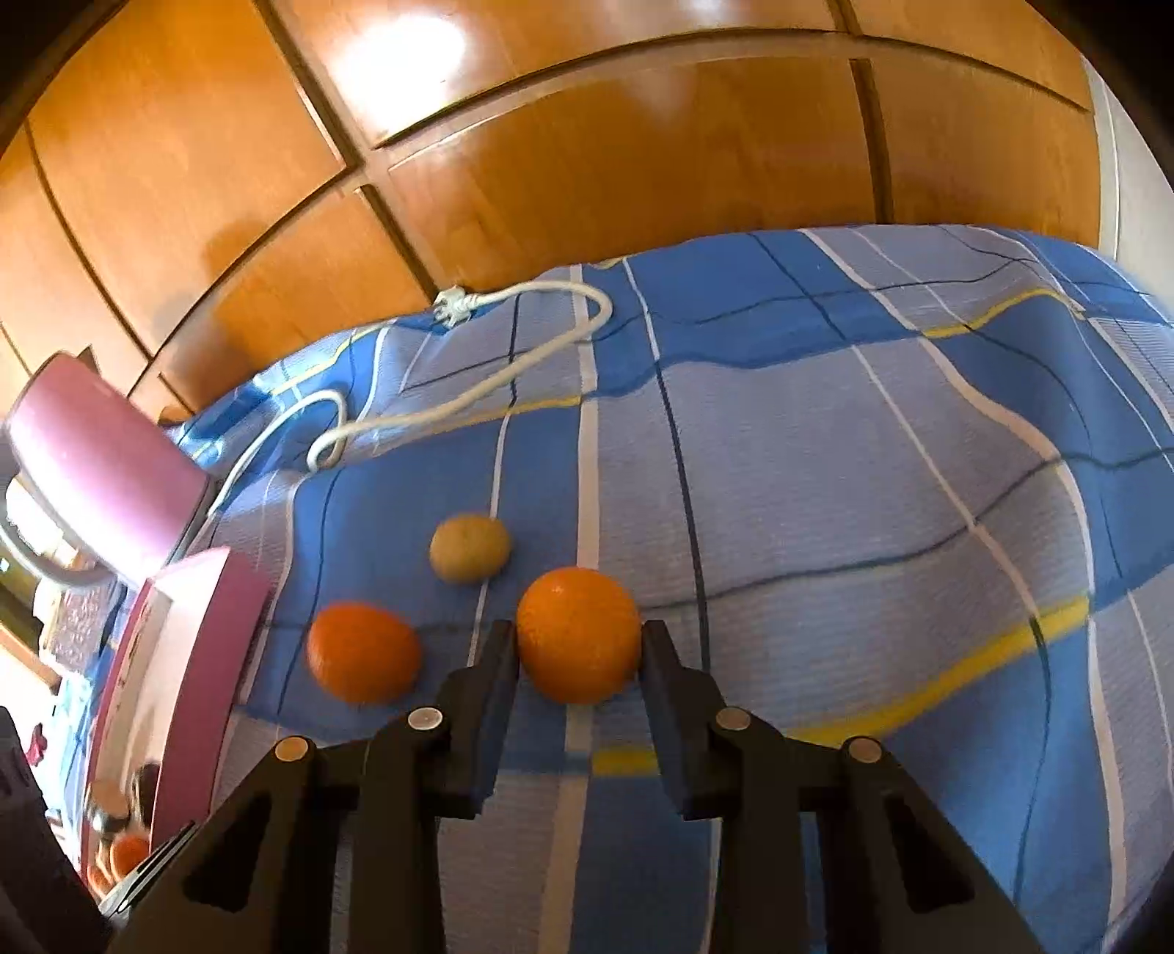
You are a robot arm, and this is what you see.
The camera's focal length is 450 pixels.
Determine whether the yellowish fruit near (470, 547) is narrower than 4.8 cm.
Yep.
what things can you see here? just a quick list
round fruits, a pink jug-like container, a pink box, a white cable, a checked cloth, wooden panels, a black gripper
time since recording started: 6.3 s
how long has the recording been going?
it's been going for 6.3 s.
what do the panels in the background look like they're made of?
varnished wood
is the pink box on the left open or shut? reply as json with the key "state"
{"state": "open"}
